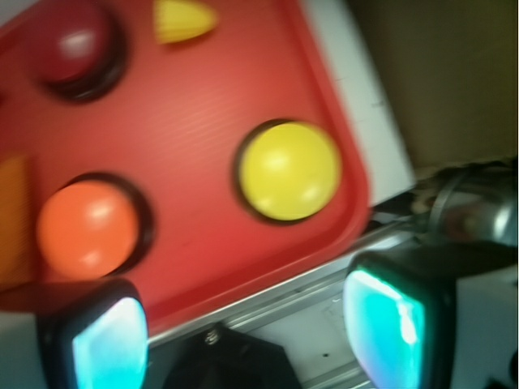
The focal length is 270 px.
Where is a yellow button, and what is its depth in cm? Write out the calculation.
Location: (289, 178)
Edges: (269, 128), (311, 215)
Size in pixels = √((311 - 269)² + (215 - 128)²) = 97 px
Physical size ≈ 6.9 cm
Distance = focal length × physical size / size in pixels = 270 × 6.9 / 97 = 19.2 cm
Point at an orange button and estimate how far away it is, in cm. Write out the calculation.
Location: (87, 228)
Edges: (42, 252), (133, 207)
Size in pixels = √((133 - 42)² + (252 - 207)²) = 102 px
Physical size ≈ 7.5 cm
Distance = focal length × physical size / size in pixels = 270 × 7.5 / 102 = 19.9 cm
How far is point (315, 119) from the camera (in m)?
0.23
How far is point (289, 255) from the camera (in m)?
0.22
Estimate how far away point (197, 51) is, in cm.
22.0
